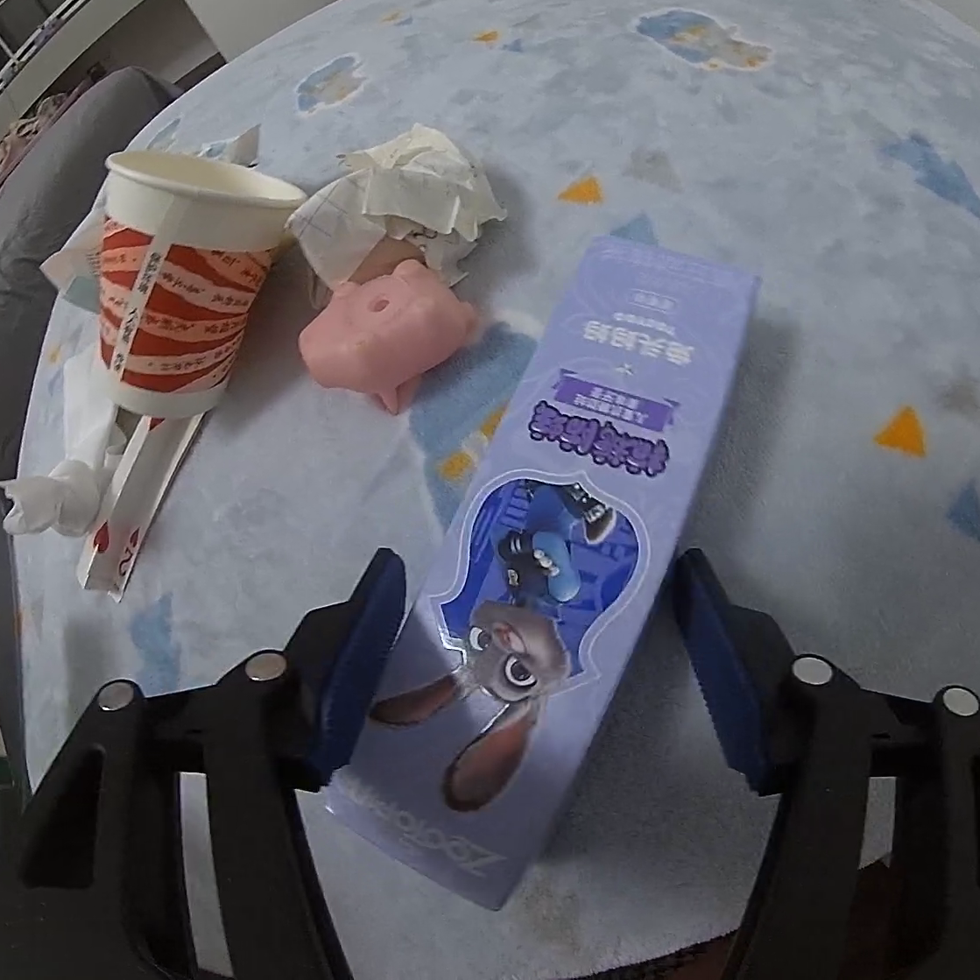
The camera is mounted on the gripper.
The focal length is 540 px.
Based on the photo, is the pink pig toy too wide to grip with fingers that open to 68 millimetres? No
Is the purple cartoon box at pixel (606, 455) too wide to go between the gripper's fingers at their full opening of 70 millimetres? No
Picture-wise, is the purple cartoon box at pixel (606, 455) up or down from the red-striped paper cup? Down
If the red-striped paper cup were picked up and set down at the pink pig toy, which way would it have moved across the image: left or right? Right
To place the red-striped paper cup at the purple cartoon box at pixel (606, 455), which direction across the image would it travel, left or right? Right
